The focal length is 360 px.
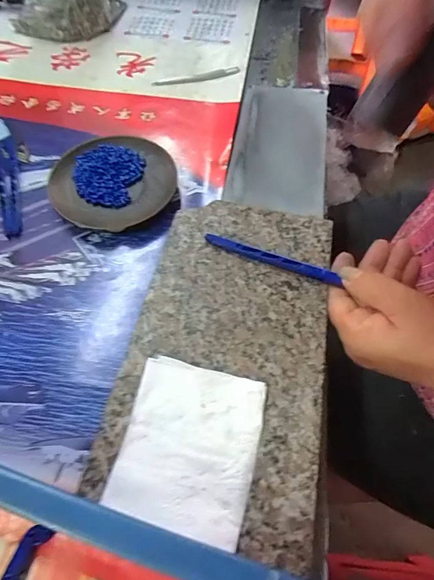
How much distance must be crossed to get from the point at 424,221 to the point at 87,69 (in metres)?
0.42

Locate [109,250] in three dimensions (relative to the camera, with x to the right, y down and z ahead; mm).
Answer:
(-94, -34, 316)

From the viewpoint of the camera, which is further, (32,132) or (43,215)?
(32,132)

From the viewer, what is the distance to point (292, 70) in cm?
45.4

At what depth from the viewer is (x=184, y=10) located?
0.53 m

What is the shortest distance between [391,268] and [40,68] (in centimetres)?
46.6

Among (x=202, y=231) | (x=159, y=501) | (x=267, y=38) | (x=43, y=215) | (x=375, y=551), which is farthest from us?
(x=375, y=551)

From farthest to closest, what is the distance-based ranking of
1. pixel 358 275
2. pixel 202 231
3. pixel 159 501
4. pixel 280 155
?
pixel 280 155 → pixel 202 231 → pixel 358 275 → pixel 159 501

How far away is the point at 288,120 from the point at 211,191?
132 mm

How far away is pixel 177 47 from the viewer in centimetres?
47.2

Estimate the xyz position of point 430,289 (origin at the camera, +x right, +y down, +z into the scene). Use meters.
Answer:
(0.169, -0.001, 0.286)

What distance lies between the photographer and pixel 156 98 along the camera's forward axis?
42.2 centimetres

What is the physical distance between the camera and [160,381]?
0.742 ft

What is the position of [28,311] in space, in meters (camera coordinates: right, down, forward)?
(-0.148, 0.017, 0.284)

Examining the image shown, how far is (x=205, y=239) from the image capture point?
0.29 metres

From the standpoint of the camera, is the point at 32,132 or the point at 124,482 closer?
the point at 124,482

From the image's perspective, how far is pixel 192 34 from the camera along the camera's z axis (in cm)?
49.0

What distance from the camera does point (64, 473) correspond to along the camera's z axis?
0.23 meters

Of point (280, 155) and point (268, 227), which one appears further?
point (280, 155)

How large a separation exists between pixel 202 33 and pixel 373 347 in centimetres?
48.2

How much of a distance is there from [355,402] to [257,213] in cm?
20.0

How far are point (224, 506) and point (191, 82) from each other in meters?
0.44

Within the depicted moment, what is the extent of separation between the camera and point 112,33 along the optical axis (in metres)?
0.49
